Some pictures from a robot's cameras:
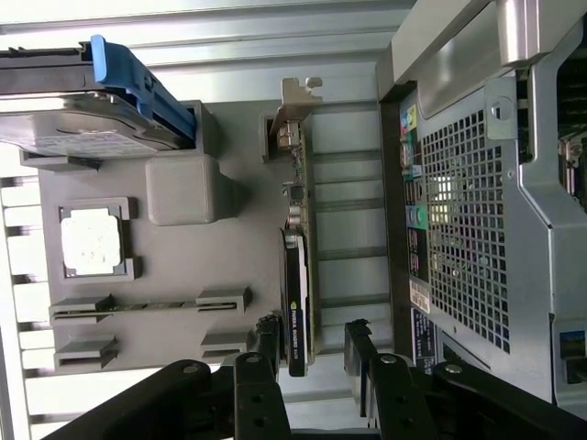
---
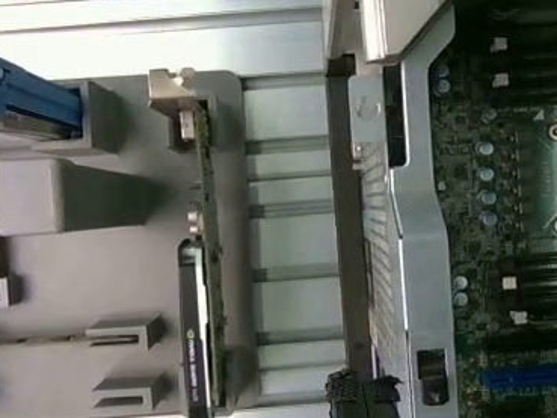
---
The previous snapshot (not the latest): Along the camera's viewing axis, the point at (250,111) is 28.5 cm out.
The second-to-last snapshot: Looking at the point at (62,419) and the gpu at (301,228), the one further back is the point at (62,419).
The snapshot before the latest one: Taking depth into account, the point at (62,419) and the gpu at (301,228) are 27.4 cm apart.
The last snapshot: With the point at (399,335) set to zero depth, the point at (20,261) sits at 16.3 cm.
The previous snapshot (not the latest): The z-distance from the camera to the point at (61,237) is 28.3 cm.
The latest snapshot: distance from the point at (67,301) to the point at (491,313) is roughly 25.8 cm
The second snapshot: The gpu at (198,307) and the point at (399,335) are 11.4 cm apart.
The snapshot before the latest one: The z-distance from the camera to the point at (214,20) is 28.7 cm.
